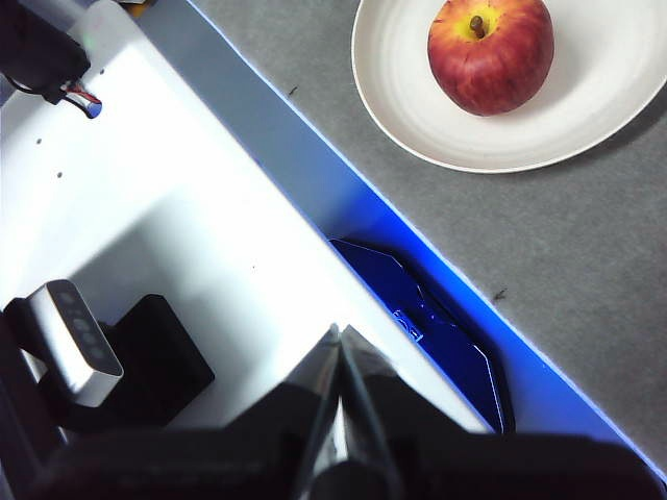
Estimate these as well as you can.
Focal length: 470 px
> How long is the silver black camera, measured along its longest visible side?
Roughly 0.08m at its longest.
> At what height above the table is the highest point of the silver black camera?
Its top is 0.09m up.
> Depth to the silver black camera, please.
It's roughly 0.28m from the lens.
